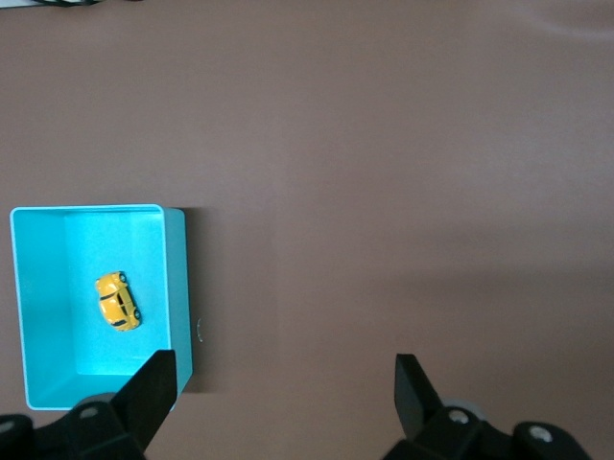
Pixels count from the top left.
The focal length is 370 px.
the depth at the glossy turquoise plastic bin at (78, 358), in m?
0.680 meters

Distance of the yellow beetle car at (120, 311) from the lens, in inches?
24.8 inches

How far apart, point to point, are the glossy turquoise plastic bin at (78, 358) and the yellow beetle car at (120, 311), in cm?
15.2 centimeters

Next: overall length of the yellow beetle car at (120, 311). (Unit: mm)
102 millimeters

